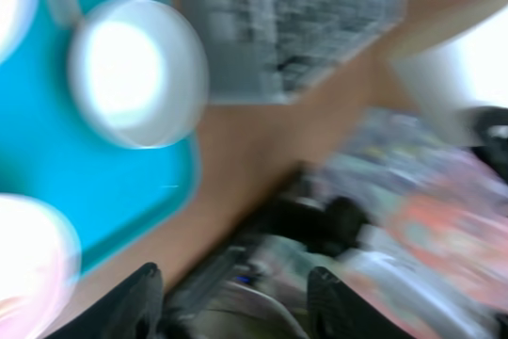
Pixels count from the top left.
> need to line the fingers up with the white dish located at column 137, row 75, which way, left or right?
Left
> which way to nudge the arm for the teal tray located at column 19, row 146, left or right
Left
> fingertips to the white dish located at column 137, row 75, forward component along the gripper's pointing direction only?
~230 mm
